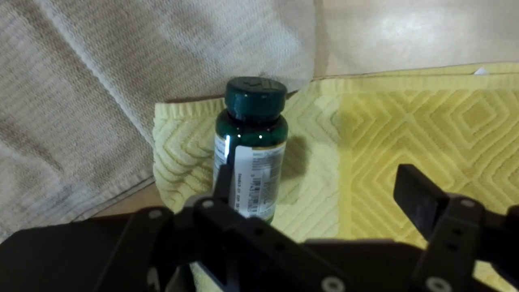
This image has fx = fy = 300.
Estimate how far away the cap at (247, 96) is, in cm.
21.0
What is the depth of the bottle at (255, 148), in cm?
22.2
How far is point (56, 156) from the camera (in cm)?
24.9
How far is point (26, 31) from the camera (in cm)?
22.0
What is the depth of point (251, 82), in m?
0.22
